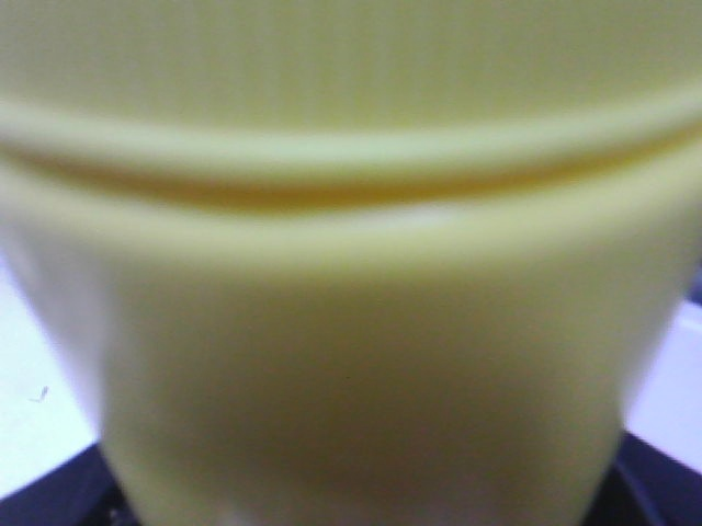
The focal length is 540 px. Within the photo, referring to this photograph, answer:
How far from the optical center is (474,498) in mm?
71

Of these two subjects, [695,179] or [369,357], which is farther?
[695,179]

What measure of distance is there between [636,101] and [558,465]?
0.403m

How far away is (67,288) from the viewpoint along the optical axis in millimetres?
318

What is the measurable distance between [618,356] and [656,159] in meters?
0.165

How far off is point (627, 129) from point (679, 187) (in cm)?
5.8

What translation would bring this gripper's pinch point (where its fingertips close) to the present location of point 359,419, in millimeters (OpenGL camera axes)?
(1, -29, -79)

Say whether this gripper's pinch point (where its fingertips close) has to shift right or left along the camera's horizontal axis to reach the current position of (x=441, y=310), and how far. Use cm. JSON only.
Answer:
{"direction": "right", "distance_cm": 4.6}

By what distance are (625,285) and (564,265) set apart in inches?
1.61

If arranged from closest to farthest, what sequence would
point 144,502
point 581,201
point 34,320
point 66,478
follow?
point 144,502, point 66,478, point 34,320, point 581,201

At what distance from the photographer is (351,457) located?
0.167 meters

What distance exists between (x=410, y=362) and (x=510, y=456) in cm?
16.8

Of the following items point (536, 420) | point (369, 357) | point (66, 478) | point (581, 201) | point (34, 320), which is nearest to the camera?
point (66, 478)

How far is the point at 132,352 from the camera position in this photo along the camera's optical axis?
10.62 inches

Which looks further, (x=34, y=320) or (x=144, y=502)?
(x=34, y=320)

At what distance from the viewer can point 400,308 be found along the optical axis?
282mm

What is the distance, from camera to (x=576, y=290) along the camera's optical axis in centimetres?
30.7

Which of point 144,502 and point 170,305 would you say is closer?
point 144,502

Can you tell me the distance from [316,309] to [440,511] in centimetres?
19.1

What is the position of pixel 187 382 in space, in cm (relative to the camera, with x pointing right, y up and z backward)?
(-7.1, -5.9, -24.0)

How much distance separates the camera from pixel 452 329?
26.9cm

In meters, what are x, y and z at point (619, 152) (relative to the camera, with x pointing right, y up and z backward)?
(0.195, 0.070, -0.391)

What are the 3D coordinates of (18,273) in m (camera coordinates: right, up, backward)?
(-0.211, -0.015, -0.348)

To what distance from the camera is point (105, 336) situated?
286 mm

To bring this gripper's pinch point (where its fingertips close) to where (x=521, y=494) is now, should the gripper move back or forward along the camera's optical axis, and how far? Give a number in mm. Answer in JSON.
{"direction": "back", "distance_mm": 51}

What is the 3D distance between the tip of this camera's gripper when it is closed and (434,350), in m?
0.072

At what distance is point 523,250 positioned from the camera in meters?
0.323
